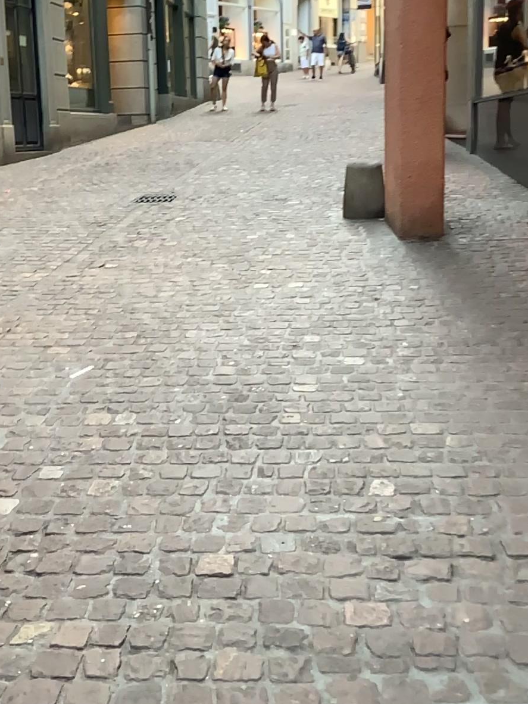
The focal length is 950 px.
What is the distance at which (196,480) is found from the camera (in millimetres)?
2951

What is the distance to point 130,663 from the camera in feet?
6.89

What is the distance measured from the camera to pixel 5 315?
15.5 ft

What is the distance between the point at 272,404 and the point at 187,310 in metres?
1.33

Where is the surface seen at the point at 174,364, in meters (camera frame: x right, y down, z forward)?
(-0.37, 0.05, 3.98)

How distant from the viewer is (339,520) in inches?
105

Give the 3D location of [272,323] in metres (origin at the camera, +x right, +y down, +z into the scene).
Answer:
(0.04, -0.13, 4.47)

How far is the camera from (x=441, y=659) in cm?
210

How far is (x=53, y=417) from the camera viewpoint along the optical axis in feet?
11.4

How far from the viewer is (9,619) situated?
227 centimetres

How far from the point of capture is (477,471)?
292 cm

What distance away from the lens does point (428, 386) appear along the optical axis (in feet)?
11.9

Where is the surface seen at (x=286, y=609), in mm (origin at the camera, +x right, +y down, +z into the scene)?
(50, 596, 2279)
